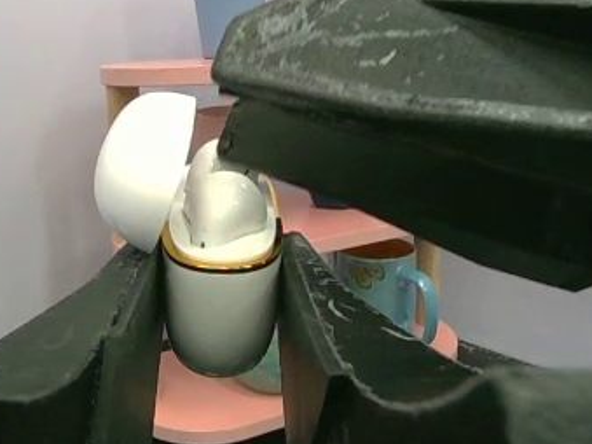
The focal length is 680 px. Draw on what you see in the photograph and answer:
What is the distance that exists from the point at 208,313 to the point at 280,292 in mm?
14

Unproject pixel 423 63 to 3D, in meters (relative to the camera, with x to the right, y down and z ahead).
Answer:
(0.020, -0.025, 0.106)

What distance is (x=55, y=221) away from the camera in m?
0.741

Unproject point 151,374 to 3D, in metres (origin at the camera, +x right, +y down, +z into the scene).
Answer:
(-0.025, 0.026, 0.115)

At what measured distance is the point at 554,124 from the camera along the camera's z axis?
0.097 metres

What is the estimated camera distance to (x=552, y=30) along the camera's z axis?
10.8 cm

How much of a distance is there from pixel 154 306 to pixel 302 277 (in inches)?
1.00

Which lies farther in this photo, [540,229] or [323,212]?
[323,212]

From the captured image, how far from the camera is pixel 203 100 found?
84.1 cm

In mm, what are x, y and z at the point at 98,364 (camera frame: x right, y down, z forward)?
(-23, 16, 78)

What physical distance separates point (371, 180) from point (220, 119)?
1.774 feet

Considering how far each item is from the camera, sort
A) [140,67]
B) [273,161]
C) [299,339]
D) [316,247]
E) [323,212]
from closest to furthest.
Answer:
[299,339] → [273,161] → [140,67] → [316,247] → [323,212]

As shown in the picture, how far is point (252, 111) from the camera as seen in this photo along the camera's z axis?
0.452 ft

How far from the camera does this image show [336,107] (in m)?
0.106

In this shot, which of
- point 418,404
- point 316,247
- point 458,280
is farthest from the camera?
point 458,280

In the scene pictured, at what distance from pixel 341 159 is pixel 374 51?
34 mm

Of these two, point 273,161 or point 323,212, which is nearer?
point 273,161

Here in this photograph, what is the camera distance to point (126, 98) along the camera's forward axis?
1.941 feet

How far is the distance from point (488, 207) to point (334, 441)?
8.4 centimetres

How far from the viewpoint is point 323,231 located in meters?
0.675

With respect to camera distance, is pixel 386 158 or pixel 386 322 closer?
pixel 386 322

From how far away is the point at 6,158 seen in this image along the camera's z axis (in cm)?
68.4

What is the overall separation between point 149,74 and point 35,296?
32.5cm
